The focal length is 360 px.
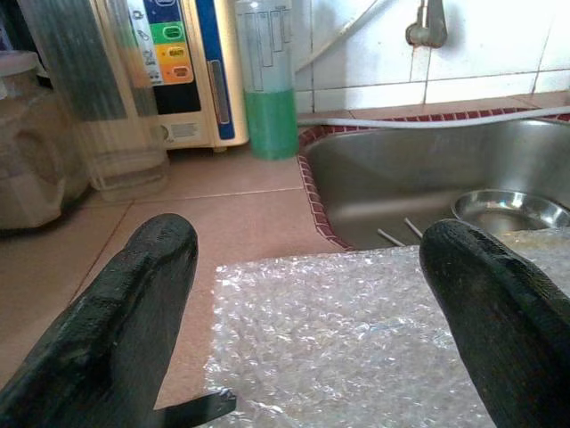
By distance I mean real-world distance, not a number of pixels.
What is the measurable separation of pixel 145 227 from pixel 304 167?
35.2 cm

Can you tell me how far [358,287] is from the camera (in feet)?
0.734

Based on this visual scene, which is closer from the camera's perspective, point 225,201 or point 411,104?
point 225,201

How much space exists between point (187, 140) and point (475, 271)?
40.8 centimetres

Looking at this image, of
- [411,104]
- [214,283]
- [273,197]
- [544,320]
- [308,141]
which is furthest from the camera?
[411,104]

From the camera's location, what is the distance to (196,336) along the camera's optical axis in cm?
21.6

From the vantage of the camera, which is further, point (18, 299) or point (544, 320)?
point (18, 299)

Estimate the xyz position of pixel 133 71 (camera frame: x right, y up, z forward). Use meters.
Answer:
(-0.156, 0.146, 0.370)

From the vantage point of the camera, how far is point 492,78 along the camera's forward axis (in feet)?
1.988

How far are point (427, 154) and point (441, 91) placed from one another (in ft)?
0.418

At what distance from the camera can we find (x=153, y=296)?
0.072 m

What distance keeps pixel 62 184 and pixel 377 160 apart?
0.428 m

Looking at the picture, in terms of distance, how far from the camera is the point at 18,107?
301mm

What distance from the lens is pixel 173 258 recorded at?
0.082m

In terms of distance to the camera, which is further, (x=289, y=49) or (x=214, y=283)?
(x=289, y=49)

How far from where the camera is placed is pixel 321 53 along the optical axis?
0.563 metres

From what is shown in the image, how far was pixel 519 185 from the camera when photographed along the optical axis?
58.0 cm

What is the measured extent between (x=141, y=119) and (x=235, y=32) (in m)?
0.137

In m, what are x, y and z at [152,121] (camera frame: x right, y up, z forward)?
(-0.147, 0.103, 0.403)

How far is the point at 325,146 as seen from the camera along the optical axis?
539 millimetres

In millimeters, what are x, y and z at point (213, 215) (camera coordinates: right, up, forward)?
(-69, -1, 351)

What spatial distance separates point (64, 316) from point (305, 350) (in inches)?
5.85

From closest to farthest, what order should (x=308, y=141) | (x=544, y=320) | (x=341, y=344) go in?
1. (x=544, y=320)
2. (x=341, y=344)
3. (x=308, y=141)
